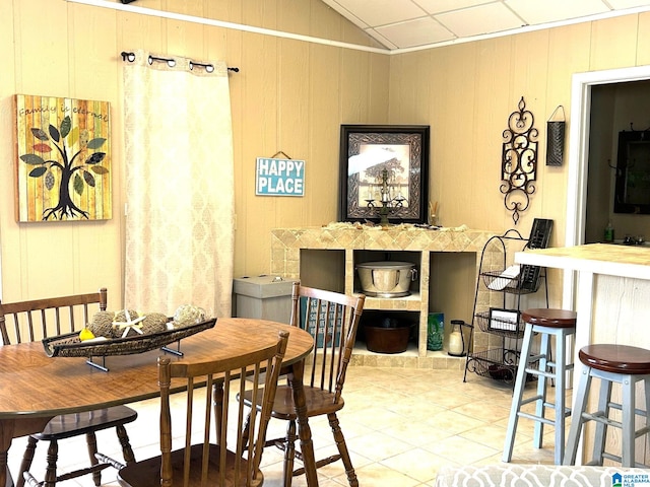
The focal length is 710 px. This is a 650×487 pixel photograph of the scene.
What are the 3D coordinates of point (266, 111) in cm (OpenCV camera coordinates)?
(-42, -96, 514)

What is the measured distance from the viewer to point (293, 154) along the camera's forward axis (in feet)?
17.4

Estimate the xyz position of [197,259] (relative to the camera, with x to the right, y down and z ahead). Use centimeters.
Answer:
(-85, 11, 476)

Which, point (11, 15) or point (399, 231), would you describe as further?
point (399, 231)

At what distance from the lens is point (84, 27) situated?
13.9ft

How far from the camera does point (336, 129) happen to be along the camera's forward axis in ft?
18.2

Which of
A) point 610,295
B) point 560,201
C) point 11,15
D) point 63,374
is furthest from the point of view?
point 560,201

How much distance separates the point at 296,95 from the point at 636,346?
321 centimetres

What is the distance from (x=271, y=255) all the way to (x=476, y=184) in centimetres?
161

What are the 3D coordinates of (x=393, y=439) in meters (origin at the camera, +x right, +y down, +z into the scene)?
(0.37, 1.05, 3.78)

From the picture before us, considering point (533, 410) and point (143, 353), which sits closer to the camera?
point (143, 353)

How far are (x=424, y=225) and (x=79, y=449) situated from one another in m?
2.94

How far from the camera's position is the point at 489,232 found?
5.04 metres

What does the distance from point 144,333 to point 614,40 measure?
11.3 feet

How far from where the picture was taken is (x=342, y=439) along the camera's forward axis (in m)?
3.04

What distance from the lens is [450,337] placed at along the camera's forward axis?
5.26 m

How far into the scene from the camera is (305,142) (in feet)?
17.6

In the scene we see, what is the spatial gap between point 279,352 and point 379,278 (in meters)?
3.06

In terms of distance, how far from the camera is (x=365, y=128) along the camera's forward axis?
5.52 meters

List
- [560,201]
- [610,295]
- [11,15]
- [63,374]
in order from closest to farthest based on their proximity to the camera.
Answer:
[63,374]
[610,295]
[11,15]
[560,201]

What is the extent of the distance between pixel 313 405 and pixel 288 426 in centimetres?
13

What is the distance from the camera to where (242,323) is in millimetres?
3127

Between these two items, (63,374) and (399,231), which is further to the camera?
(399,231)
